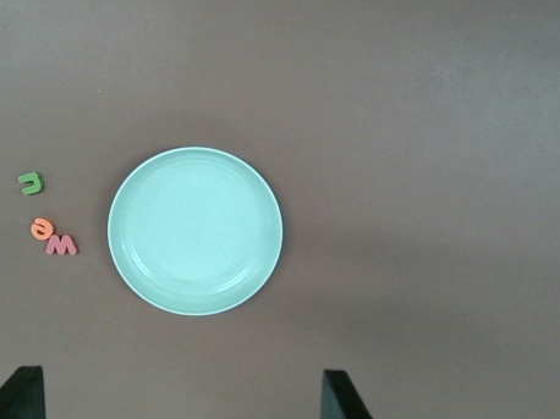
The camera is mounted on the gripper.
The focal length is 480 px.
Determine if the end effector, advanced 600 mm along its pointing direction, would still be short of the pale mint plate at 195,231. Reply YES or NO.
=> NO.
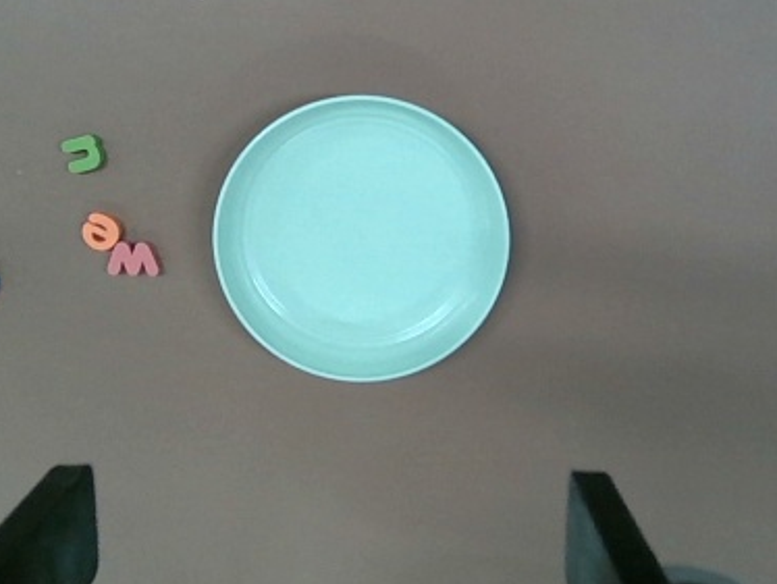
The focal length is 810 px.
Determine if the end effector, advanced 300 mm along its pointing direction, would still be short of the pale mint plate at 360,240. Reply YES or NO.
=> YES.
